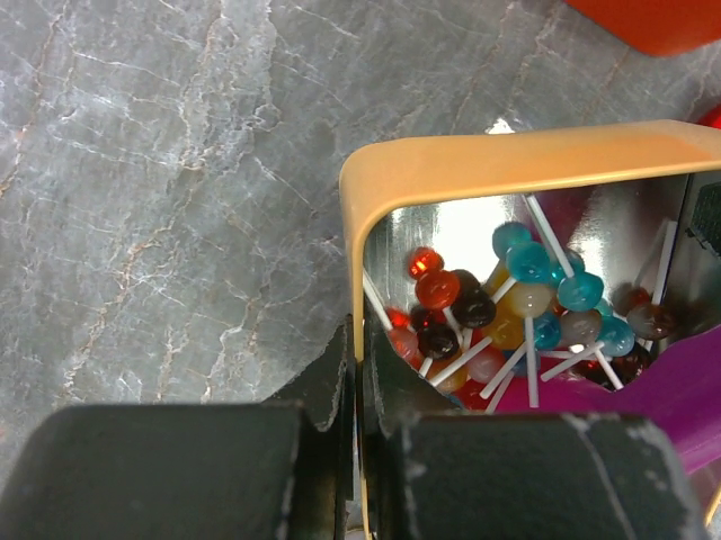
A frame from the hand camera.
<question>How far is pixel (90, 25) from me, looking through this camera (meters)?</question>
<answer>0.172 m or so.</answer>
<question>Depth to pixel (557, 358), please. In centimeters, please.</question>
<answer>Around 15.7 cm.</answer>
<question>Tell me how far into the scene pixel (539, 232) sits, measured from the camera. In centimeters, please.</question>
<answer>It's 14.9 cm away.</answer>
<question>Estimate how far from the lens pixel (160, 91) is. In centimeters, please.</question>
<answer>Around 17.8 cm.</answer>
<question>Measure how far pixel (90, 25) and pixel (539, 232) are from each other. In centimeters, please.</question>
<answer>It's about 18.8 cm.</answer>
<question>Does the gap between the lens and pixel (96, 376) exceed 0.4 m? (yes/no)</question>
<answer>no</answer>
